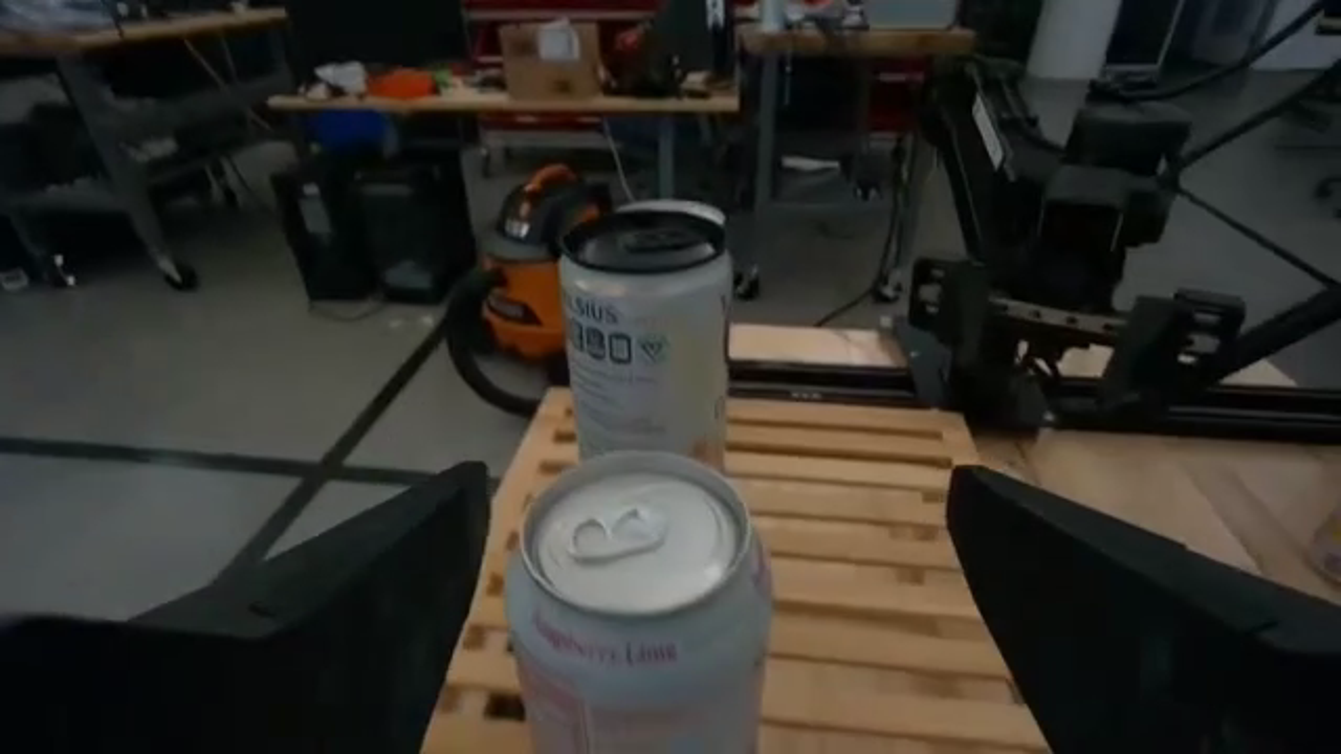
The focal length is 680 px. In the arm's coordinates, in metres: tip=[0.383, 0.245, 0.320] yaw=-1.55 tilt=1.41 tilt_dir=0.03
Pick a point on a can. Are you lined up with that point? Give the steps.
Can: at (640, 583)
Spot straight below the gripper: below the image
Error right in the image ~ -0.021 m
Error up in the image ~ 0.021 m
Image right, in the arm's axes = (cos(yaw), sin(yaw)) = (cos(-1.55), sin(-1.55)) = (0.021, -1.000)
Image up, in the arm's axes = (-sin(yaw), cos(yaw)) = (1.000, 0.021)
Move = error right * image right + error up * image up = -0.021 * (0.021, -1.000) + 0.021 * (1.000, 0.021) = (0.021, 0.021) m
Goal = tip + move = (0.383, 0.245) + (0.021, 0.021) = (0.404, 0.266) m
Length of the move = sqrt(0.021**2 + 0.021**2) = 0.030 m
Lined up (within 0.02 m)? 0.030 >= 0.02, so no
